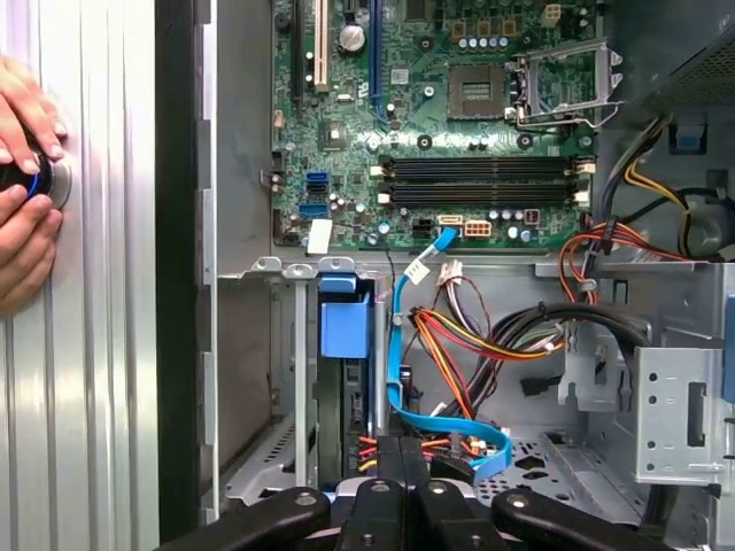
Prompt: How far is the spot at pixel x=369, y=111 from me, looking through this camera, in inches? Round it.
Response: About 14 inches.

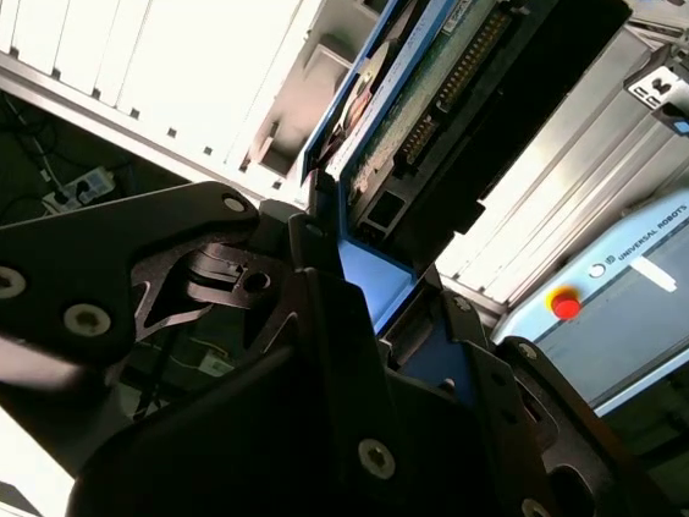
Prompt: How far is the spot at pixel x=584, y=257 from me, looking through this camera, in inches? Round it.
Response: About 21 inches.

